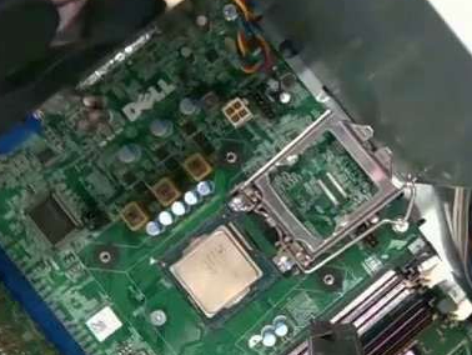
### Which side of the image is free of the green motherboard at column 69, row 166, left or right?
right

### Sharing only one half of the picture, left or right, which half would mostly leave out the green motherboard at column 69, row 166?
right

